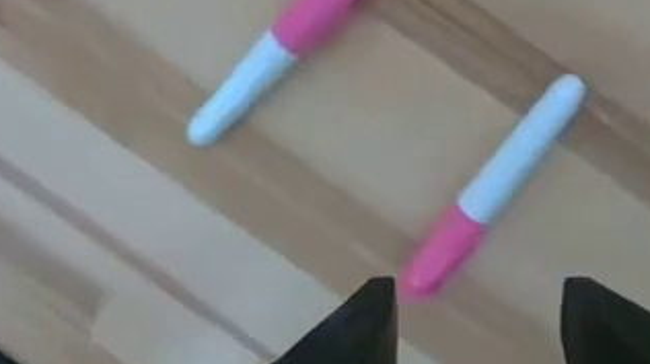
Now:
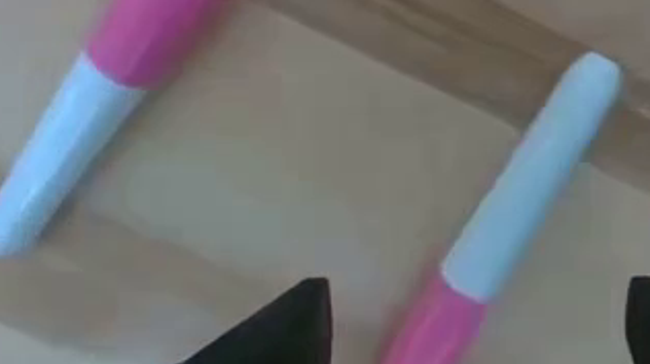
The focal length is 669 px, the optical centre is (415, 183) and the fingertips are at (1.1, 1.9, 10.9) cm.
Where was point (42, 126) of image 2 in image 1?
[235, 73]
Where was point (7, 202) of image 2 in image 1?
[207, 114]
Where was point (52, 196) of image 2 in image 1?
[234, 114]
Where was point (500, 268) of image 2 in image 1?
[496, 205]
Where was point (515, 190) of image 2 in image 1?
[509, 158]
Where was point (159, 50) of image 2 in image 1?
[313, 39]
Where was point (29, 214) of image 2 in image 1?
[219, 124]
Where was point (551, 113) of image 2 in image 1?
[537, 110]
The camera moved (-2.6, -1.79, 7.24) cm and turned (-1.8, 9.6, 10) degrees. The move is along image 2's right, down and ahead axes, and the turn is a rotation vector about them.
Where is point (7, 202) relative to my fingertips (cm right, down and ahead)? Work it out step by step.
Match in image 1: (207, 114)
Lens distortion: small
Without the rotation = (207, 114) rotated by (1.8, -9.6, -10) degrees = (64, 137)
Parallax in y = 137 - 202 = -65 px
Pixels from centre = 137 - 183 = -46 px
Depth = (focal length × move down - pixels from centre × move ahead) / parallax = (669 × (-1.79) - (-46) × 7.24) / (-65) = (-1197.51 - (-333.04)) / (-65) = -864.47 / (-65) = 13.3 cm
Right of the camera = (x - centre x) × depth / focal length = (7 - 415) × 13.3 / 669 = -8.1 cm
Down from the camera = (y - centre y) × depth / focal length = (202 - 183) × 13.3 / 669 = 0.4 cm
Offset = (right, down, depth) - fingertips = (-8.1, 0.4, 13.3) - (1.1, 1.9, 10.9) = (-9.2, -1.5, 2.4) cm
Would the fingertips close on that exact spot? no
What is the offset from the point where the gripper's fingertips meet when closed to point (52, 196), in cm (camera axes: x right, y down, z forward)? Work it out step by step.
Match in image 1: (234, 114)
Lens distortion: small
Without the rotation = (234, 114) rotated by (1.8, -9.6, -10) degrees = (94, 133)
Parallax in y = 133 - 196 = -63 px
Pixels from centre = 133 - 183 = -50 px
Depth = (focal length × move down - pixels from centre × move ahead) / parallax = (669 × (-1.79) - (-50) × 7.24) / (-63) = (-1197.51 - (-362)) / (-63) = -835.51 / (-63) = 13.3 cm
Right of the camera = (x - centre x) × depth / focal length = (52 - 415) × 13.3 / 669 = -7.2 cm
Down from the camera = (y - centre y) × depth / focal length = (196 - 183) × 13.3 / 669 = 0.3 cm
Offset = (right, down, depth) - fingertips = (-7.2, 0.3, 13.3) - (1.1, 1.9, 10.9) = (-8.3, -1.6, 2.4) cm
Would the fingertips close on that exact spot? no
